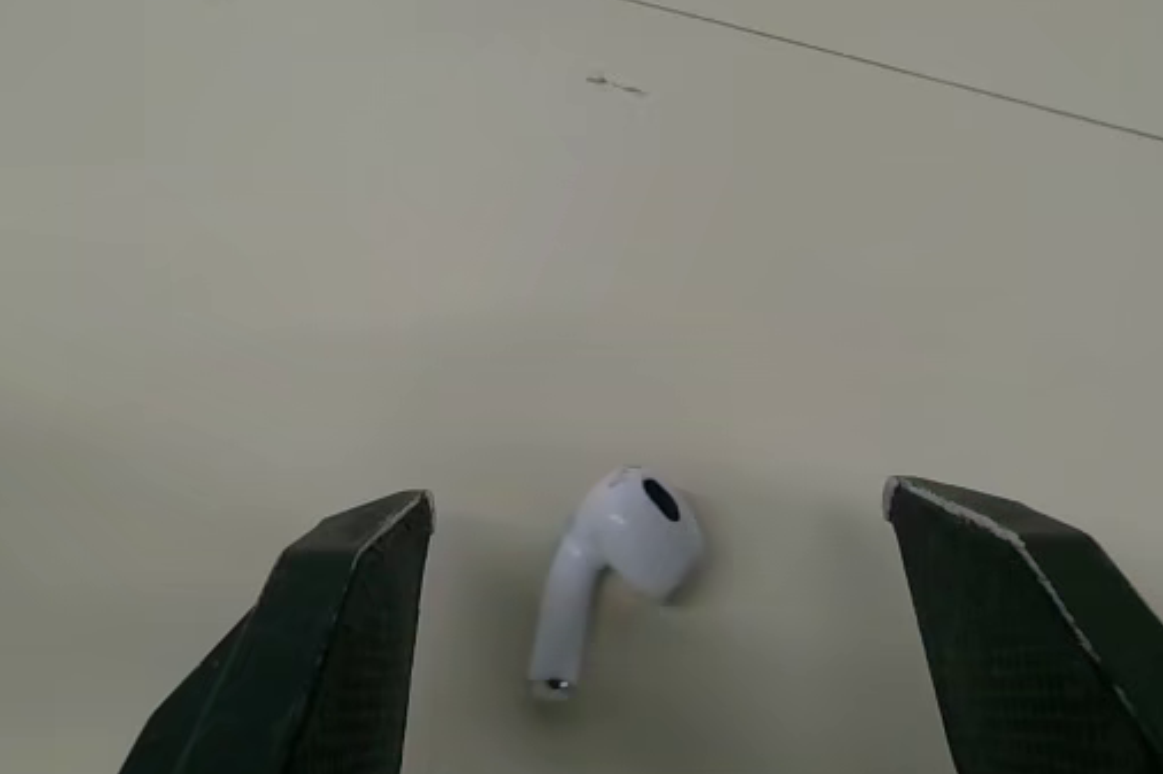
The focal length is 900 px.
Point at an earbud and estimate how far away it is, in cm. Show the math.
Location: (621, 543)
Endpoints: (532, 645), (683, 494)
Apparent size = √((683 − 532)² + (645 − 494)²) = 214 px
Physical size ≈ 2.6 cm
Distance from the camera = focal length × physical size ÷ apparent size = 900 × 2.6 ÷ 214 = 10.9 cm
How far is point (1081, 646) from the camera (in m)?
0.07
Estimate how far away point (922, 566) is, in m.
0.09
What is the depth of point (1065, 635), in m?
0.07
